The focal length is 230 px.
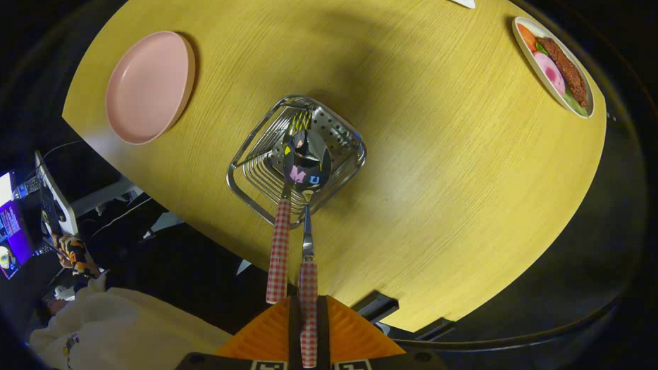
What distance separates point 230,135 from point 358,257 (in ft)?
0.816

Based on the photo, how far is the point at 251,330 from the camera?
8.4 cm

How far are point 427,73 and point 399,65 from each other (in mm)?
34

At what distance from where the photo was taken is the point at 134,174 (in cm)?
31.1

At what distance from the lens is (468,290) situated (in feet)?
1.006

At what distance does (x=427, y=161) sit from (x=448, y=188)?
0.048 metres

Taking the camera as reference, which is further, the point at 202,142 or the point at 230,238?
the point at 230,238

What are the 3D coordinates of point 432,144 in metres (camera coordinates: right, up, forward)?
(0.117, 0.055, 0.242)

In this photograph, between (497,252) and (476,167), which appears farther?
(497,252)

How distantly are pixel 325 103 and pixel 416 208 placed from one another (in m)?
0.176

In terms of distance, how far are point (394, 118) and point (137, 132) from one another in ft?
1.242

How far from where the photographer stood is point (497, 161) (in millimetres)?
237

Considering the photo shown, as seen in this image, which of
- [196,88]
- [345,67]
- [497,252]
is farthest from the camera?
[497,252]

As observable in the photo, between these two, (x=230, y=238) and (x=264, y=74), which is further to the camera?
(x=230, y=238)

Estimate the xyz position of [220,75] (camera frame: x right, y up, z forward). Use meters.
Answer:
(-0.133, 0.167, 0.242)

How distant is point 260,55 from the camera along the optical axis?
9.02 inches

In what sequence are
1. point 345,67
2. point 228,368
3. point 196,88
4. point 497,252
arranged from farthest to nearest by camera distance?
point 497,252, point 196,88, point 345,67, point 228,368

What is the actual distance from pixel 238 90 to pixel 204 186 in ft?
0.527

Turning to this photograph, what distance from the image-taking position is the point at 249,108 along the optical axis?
0.255 meters

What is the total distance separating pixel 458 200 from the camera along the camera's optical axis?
259 millimetres

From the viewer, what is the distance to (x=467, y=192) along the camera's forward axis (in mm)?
254

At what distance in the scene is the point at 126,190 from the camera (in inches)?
39.30

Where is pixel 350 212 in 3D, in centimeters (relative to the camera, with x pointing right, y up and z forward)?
(2.6, -3.7, 27.4)
